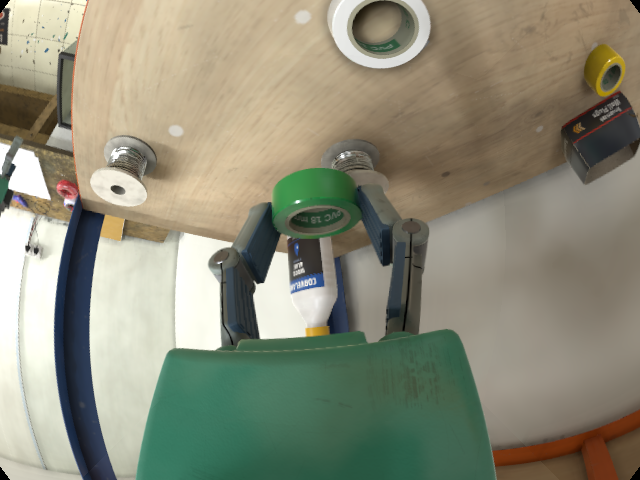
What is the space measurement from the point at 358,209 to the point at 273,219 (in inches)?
1.72

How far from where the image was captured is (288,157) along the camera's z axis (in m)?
0.187

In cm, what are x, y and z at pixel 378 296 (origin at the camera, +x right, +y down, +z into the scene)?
(10.7, 10.3, 41.5)

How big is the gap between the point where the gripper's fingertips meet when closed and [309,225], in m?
0.017

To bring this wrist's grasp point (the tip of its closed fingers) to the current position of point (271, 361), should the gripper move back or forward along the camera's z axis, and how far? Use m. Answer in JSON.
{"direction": "back", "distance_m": 0.084}

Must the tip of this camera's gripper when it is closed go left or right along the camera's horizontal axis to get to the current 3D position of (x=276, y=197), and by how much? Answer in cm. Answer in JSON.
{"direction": "left", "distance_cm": 2.0}

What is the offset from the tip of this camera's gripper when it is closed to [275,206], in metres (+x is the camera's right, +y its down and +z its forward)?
(-0.021, -0.006, -0.010)

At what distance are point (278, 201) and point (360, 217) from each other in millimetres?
45

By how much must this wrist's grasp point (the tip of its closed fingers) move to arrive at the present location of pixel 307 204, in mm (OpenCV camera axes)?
(-4, -6, -17)

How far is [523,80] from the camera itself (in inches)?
4.01

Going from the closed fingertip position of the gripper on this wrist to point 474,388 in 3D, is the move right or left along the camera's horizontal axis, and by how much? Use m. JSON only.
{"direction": "right", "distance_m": 0.029}

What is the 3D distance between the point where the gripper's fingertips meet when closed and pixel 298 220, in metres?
0.018

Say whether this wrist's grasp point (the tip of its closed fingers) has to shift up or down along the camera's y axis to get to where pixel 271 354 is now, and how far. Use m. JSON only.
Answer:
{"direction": "down", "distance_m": 0.035}

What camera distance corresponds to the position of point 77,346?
0.142 m

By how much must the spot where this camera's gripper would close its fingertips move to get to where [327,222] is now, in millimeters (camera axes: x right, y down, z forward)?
(6, 0, 16)

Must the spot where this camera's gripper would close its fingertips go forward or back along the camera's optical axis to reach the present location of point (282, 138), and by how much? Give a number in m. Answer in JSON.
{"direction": "forward", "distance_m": 0.039}

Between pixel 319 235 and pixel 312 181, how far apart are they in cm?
4.5

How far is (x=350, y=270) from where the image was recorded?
1.549ft

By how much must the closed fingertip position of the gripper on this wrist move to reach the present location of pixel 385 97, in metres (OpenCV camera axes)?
(0.046, -0.086, 0.009)

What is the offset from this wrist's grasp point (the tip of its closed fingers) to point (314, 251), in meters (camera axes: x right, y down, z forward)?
(-0.005, 0.024, 0.154)
